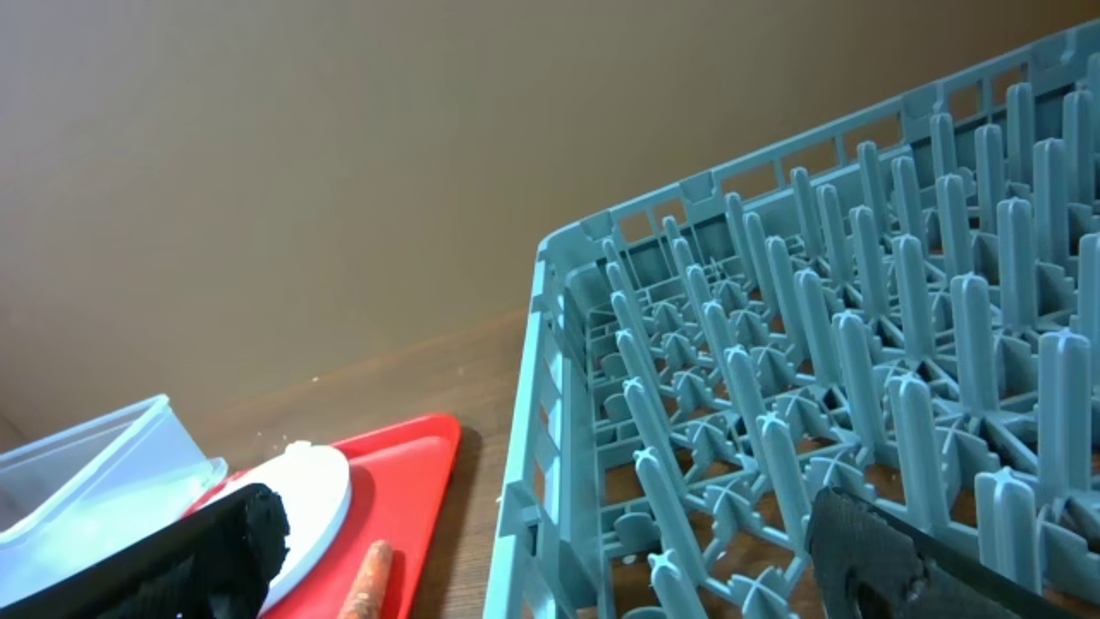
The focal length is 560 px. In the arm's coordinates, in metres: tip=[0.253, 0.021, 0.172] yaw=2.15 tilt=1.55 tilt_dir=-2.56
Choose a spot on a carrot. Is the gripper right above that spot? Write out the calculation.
Carrot: at (380, 557)
Spot straight below the gripper: below the image
Offset right in the image ≈ -0.187 m
Offset up in the image ≈ 0.183 m
Image right, in the arm's axes = (cos(yaw), sin(yaw)) = (cos(2.15), sin(2.15)) = (-0.547, 0.837)
Image up, in the arm's axes = (-sin(yaw), cos(yaw)) = (-0.837, -0.547)
Move = offset right × image right + offset up × image up = -0.187 × (-0.547, 0.837) + 0.183 × (-0.837, -0.547) = (-0.051, -0.257) m
Target = tip + move = (0.253, 0.021) + (-0.051, -0.257) = (0.202, -0.236) m
Distance to move = √((-0.051)² + (-0.257)²) = 0.262 m
Lined up (within 0.02 m)? 0.262 ≥ 0.02, so no
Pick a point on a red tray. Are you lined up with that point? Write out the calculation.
Red tray: at (403, 454)
Spot straight below the gripper: below the image
Offset right in the image ≈ -0.211 m
Offset up in the image ≈ 0.309 m
Image right, in the arm's axes = (cos(yaw), sin(yaw)) = (cos(2.15), sin(2.15)) = (-0.547, 0.837)
Image up, in the arm's axes = (-sin(yaw), cos(yaw)) = (-0.837, -0.547)
Move = offset right × image right + offset up × image up = -0.211 × (-0.547, 0.837) + 0.309 × (-0.837, -0.547) = (-0.143, -0.346) m
Target = tip + move = (0.253, 0.021) + (-0.143, -0.346) = (0.110, -0.325) m
Distance to move = √((-0.143)² + (-0.346)²) = 0.374 m
Lined up (within 0.02 m)? 0.374 ≥ 0.02, so no
